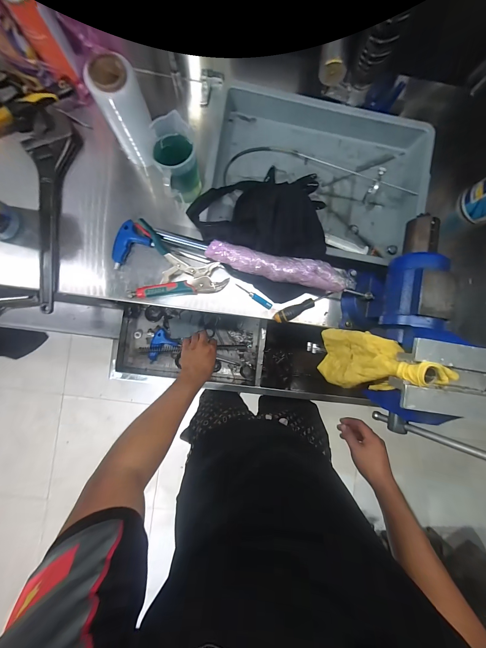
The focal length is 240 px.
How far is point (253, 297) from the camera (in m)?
0.56
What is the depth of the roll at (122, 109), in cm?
47.7
